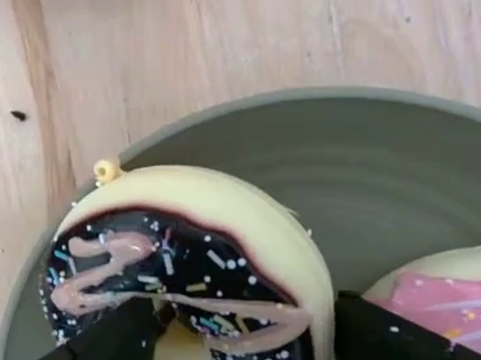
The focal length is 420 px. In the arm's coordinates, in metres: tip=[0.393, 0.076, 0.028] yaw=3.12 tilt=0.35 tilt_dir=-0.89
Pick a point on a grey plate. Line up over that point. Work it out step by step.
Grey plate: pixel (412, 176)
Where the gripper would land: (243, 306)
Gap right in the image ≈ 0.041 m
Gap up in the image ≈ 0.034 m
Image right, in the arm's axes = (cos(yaw), sin(yaw)) = (cos(3.12), sin(3.12)) = (-1.000, 0.022)
Image up, in the arm's axes = (-sin(yaw), cos(yaw)) = (-0.022, -1.000)
Move = gap right * image right + gap up * image up = 0.041 * (-1.000, 0.022) + 0.034 * (-0.022, -1.000) = (-0.042, -0.033) m
New position = tip + move = (0.393, 0.076) + (-0.042, -0.033) = (0.351, 0.043) m
Distance to move = sqrt((-0.042)^2 + (-0.033)^2) = 0.053 m
Lined up before the move (within 0.02 m)? 0.053 >= 0.02, so no
